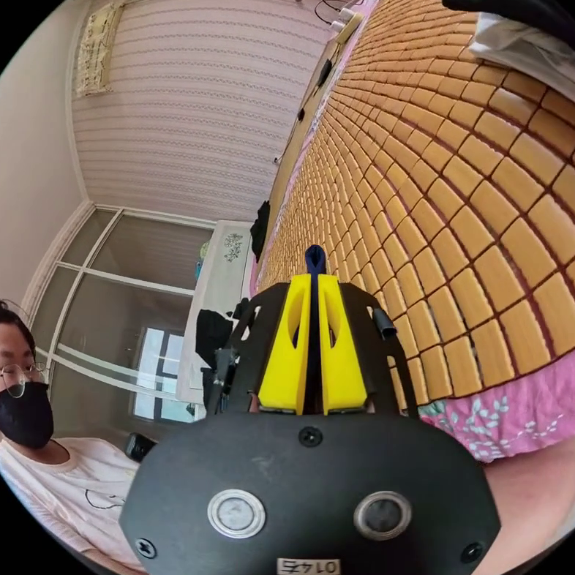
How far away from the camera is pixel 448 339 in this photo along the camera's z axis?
109 mm

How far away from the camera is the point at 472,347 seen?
0.296ft

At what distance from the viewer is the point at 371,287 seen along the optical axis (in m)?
0.208

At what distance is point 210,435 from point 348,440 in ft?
0.121

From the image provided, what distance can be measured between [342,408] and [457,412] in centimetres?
10.9

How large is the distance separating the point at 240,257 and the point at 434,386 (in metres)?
2.066

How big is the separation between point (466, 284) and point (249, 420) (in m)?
0.142

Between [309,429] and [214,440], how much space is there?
0.026 meters

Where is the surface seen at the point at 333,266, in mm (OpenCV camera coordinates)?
(71, -32, 309)

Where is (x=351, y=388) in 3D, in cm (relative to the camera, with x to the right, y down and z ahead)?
(2.0, 3.3, 6.1)

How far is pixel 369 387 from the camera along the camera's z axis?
0.195 ft

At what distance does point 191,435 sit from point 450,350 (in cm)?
14.8

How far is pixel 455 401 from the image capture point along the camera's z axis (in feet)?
0.307

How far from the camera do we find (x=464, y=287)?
0.102 m

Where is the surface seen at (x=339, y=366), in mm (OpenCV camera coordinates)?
(18, 28, 68)

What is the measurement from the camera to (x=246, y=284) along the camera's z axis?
75.56 inches

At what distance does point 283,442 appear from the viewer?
0.147 feet

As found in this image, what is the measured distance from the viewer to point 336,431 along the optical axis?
1.79 inches
